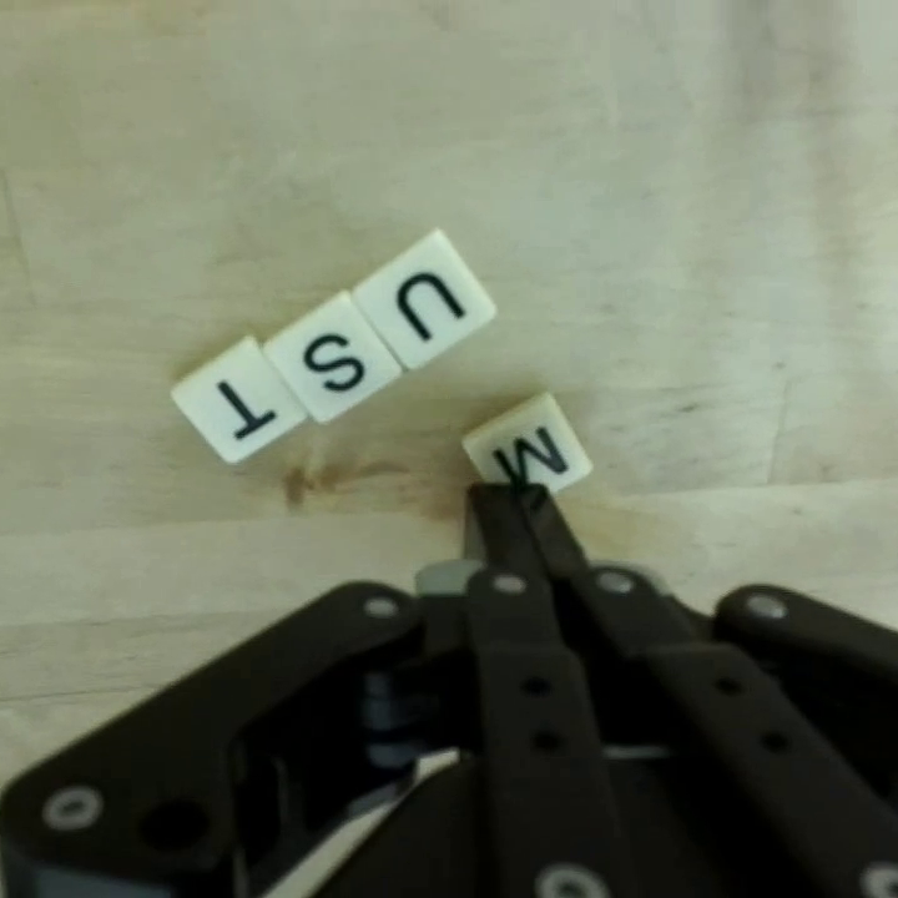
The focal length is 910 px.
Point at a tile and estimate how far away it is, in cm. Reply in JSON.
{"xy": [233, 397], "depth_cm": 16.4}
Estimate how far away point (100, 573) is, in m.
0.188
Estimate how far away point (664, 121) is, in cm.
14.6
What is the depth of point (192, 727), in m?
0.096
